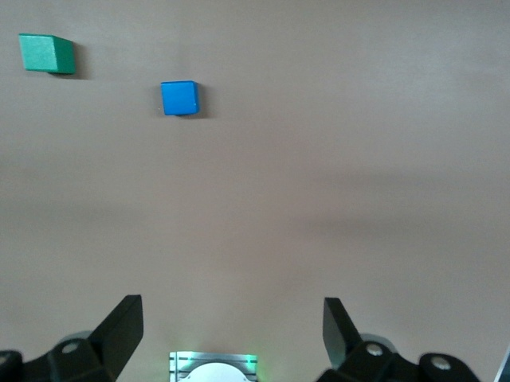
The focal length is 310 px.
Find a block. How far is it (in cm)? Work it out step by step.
Position in the image: (49, 53)
Opposite edges: (45, 70), (48, 35)
Span in pixels = √((48 - 45)² + (70 - 35)²) = 35 px
Physical span ≈ 5.0 cm
Distance = focal length · physical span / span in pixels = 310 · 5.0 / 35 = 44.3 cm
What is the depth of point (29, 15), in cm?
47.9
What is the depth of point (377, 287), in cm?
64.0
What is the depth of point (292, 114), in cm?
53.3
